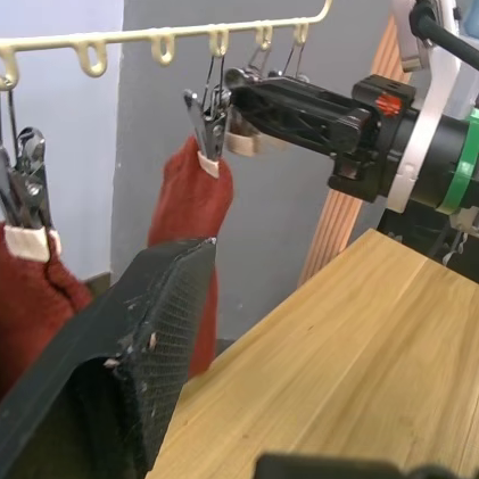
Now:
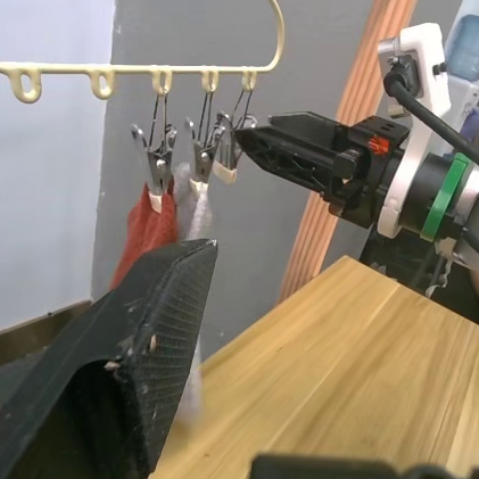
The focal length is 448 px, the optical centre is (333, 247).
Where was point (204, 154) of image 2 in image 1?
moved
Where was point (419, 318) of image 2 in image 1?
[448, 292]
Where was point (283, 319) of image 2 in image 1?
[313, 295]
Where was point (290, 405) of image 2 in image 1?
[325, 384]
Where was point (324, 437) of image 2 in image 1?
[362, 417]
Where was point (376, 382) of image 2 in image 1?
[409, 360]
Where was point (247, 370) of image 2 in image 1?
[280, 348]
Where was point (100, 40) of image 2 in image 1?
[111, 5]
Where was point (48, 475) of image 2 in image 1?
on the gripper
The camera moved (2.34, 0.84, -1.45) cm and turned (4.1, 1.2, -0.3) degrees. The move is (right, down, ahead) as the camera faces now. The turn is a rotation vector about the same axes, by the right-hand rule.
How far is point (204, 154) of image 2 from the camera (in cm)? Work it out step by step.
Same point in image 1: it moved, so can't triangulate
Estimated depth ≈ 26.4 cm
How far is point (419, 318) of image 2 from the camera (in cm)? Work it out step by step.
Same point in image 1: (448, 292)
Lens distortion: small
Without the rotation = (448, 292) rotated by (-4.1, -1.2, 0.3) degrees = (439, 325)
Parallax in x = 439 - 419 = 20 px
Pixels from centre = 439 - 333 = 106 px
Depth = (focal length · move right - pixels from centre · move ahead) / parallax = (448 · 2.34 - 106 · (-1.45)) / 20 = (1048.32 - (-153.7)) / 20 = 1202.02 / 20 = 60.1 cm
